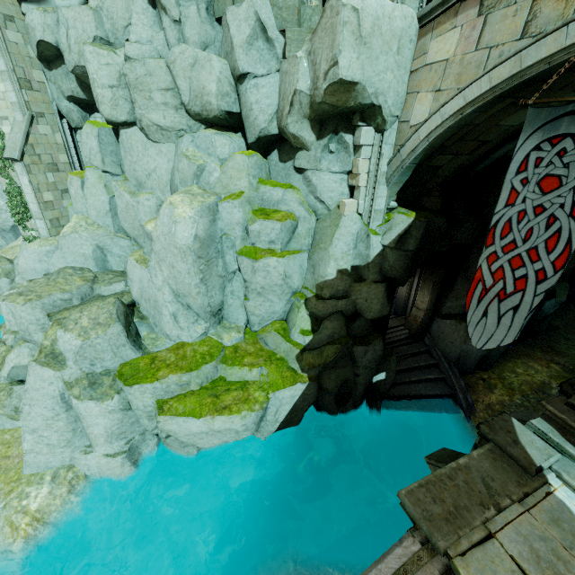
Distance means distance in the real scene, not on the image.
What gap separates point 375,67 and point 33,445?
1459cm

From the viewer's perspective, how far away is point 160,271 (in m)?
10.0

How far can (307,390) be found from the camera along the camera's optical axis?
1043 cm

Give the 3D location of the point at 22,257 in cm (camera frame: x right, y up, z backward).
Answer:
(-1249, 142, -1357)

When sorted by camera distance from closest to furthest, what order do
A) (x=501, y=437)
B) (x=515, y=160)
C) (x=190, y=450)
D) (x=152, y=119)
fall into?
(x=501, y=437) → (x=515, y=160) → (x=190, y=450) → (x=152, y=119)

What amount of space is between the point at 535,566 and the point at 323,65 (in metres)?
10.4

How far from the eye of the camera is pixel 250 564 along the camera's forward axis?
792 cm

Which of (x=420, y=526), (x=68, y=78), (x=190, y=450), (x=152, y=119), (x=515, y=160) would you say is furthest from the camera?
(x=68, y=78)

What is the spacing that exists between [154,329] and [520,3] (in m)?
13.1

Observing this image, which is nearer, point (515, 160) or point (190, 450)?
point (515, 160)

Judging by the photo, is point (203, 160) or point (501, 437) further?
point (203, 160)

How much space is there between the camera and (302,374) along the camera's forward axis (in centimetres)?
1042

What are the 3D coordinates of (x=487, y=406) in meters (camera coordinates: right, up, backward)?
(8.35, -4.97, -12.01)

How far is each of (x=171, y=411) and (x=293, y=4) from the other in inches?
508

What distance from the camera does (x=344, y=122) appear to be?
8.73 metres

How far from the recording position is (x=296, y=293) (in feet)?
36.7

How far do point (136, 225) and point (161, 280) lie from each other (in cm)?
434

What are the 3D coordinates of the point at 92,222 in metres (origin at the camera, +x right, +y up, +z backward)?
(-9.09, 3.03, -13.37)

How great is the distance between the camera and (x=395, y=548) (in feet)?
14.4

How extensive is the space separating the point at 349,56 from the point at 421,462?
13.2 meters

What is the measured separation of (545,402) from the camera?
19.1ft

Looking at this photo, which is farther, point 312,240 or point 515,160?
point 312,240

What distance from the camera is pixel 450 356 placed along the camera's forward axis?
43.9 ft
